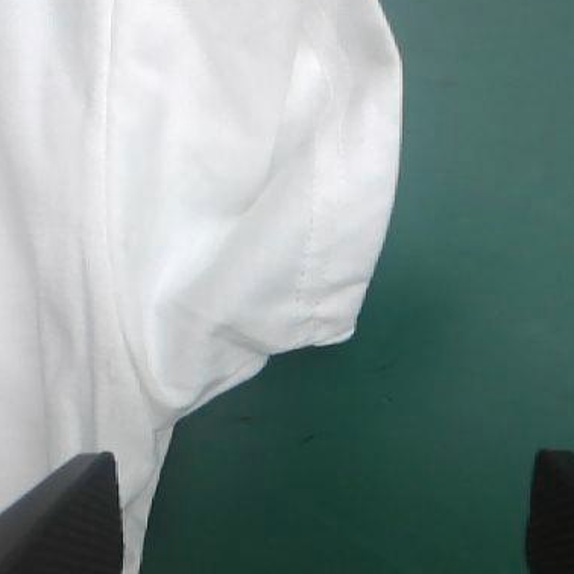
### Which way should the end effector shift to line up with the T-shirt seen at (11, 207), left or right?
Left for the T-shirt seen at (11, 207).

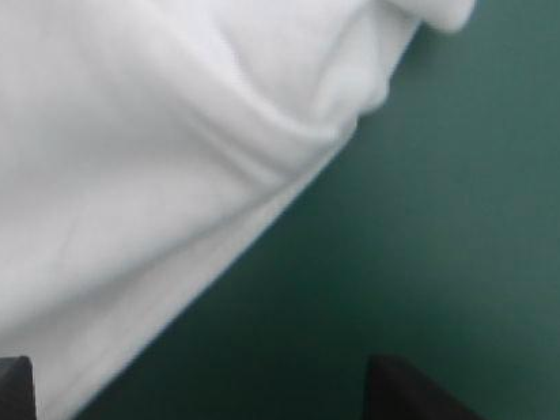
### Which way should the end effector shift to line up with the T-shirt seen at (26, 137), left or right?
Left for the T-shirt seen at (26, 137).

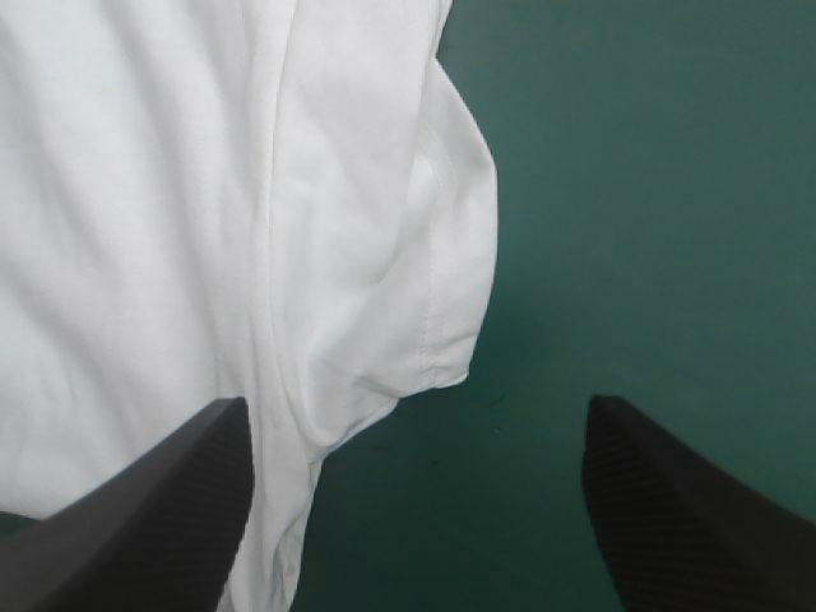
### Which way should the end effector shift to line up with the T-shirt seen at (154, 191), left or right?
Left for the T-shirt seen at (154, 191).

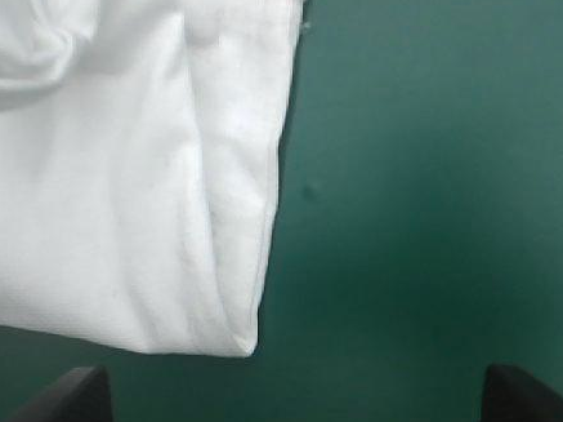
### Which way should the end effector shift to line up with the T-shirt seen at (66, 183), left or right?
Left for the T-shirt seen at (66, 183).

